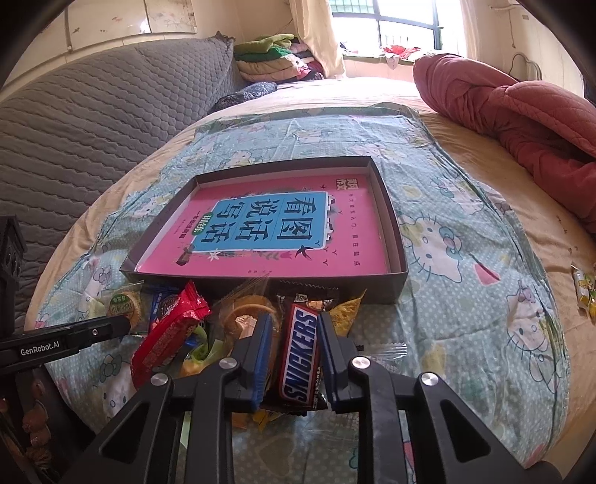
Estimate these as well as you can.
<question>How far off is the shallow box at (x=395, y=287) from whoever took this picture (cm)?</question>
<answer>Roughly 16.6 cm</answer>
<question>How far is the point at (x=142, y=334) from where the picture was taken (cm)?</question>
<answer>Roughly 18.6 cm</answer>
<question>Which one is closer to the lens, the brown bar lettered SNICKERS at (x=300, y=357) or the point at (x=290, y=200), in this image?</question>
<answer>The brown bar lettered SNICKERS at (x=300, y=357)</answer>
<question>how far is the brown bar lettered SNICKERS at (x=300, y=357) from the point at (x=142, y=334) in real life
Use cm.</question>
<answer>Roughly 17.8 cm</answer>
<question>what depth is the point at (x=272, y=66) at
Use cm.</question>
<answer>Roughly 129.7 cm</answer>
<question>50 cm — is the point at (x=208, y=220) closer than that to the camera?</question>
<answer>Yes</answer>
